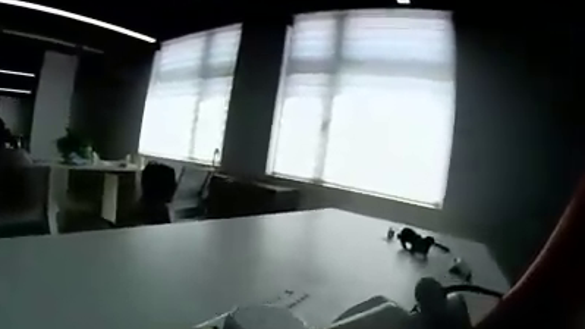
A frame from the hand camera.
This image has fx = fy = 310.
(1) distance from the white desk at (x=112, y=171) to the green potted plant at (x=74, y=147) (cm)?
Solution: About 56.7 centimetres, straight-line.
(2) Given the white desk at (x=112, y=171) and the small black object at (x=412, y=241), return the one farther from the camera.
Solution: The white desk, I'd say.
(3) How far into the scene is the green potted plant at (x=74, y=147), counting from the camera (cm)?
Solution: Estimated at 301.7 centimetres.
